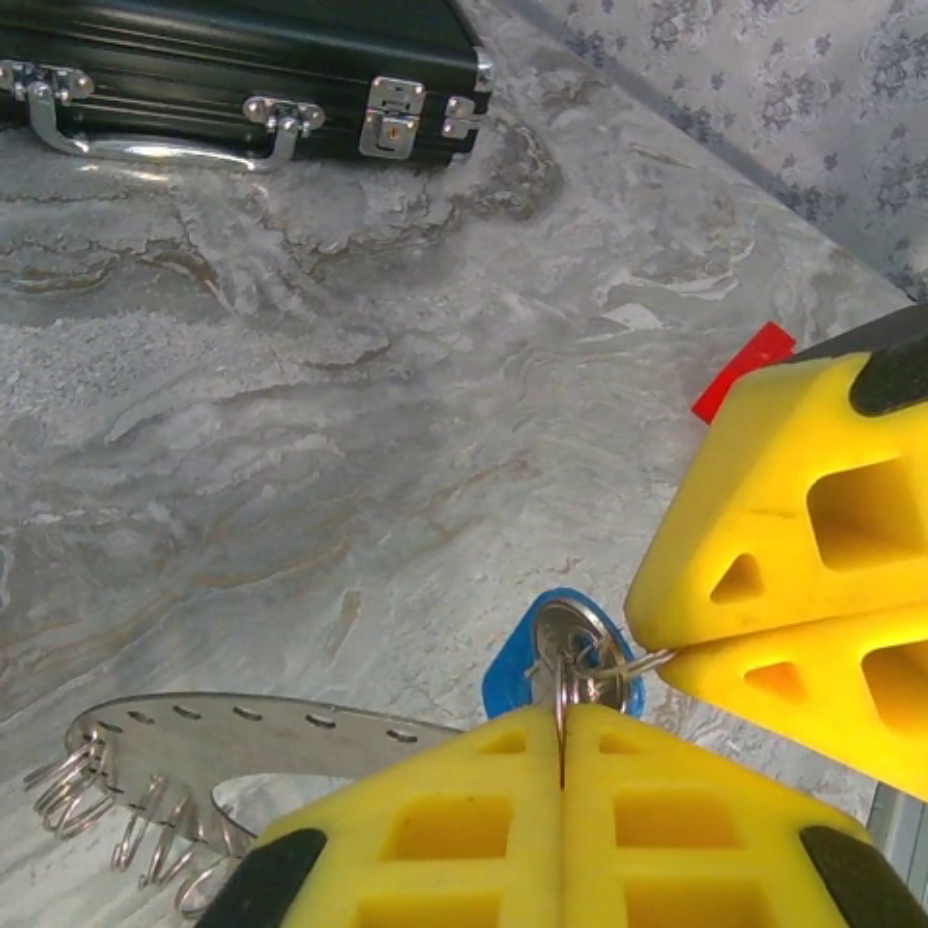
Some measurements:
Along the approach direction, how far must the gripper still advance to reach the black latched case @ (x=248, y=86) (m)? -> 0.304 m
Which direction along the image's vertical axis must the gripper shift to point at the black latched case? -> up
In which direction and by how much should the end effector translate sideways to align with the black latched case (m)? -> 0.138 m to the left
